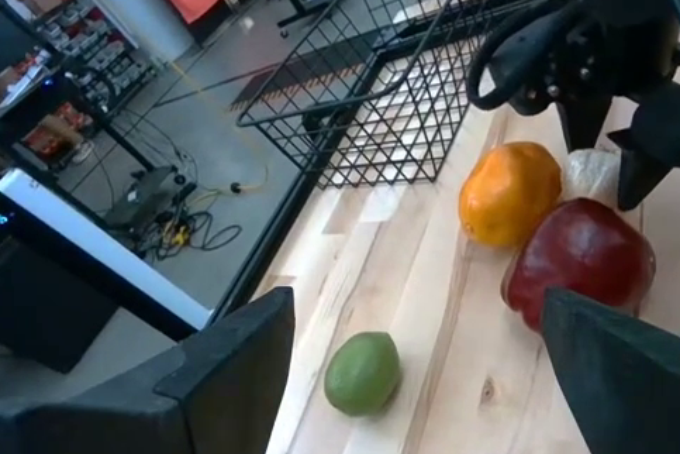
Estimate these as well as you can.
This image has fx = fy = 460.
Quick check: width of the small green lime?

1.8 inches

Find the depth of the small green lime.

12.0 inches

